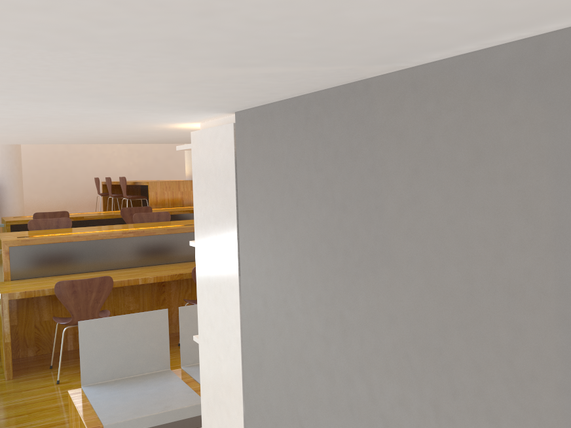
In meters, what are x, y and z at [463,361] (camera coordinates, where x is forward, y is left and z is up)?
(0.91, -0.28, -0.23)

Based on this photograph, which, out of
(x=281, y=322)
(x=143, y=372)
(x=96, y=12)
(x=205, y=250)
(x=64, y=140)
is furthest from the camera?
(x=143, y=372)

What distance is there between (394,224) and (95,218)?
21.4 ft

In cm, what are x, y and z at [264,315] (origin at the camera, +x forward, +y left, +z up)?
(151, 6, -26)

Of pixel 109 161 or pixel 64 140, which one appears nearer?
pixel 64 140

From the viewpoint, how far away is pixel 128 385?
290 cm

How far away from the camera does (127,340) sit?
300 centimetres

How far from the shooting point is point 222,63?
34.8 inches

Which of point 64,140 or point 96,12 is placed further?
point 64,140

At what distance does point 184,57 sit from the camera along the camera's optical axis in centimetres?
83

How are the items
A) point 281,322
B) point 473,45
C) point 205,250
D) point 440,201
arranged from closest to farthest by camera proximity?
point 473,45
point 440,201
point 281,322
point 205,250

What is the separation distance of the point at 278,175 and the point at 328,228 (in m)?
0.24

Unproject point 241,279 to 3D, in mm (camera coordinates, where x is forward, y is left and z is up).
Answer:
(1623, 123, -183)

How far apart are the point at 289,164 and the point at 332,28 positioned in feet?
2.21

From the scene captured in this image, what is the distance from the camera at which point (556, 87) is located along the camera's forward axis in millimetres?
737

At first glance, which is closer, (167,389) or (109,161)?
(167,389)

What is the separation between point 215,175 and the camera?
5.74 feet

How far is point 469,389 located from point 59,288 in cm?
350

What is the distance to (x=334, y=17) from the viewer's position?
64 centimetres

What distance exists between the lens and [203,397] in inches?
76.8

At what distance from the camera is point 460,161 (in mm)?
888

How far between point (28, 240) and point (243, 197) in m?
3.50

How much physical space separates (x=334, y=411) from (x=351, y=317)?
0.23 m
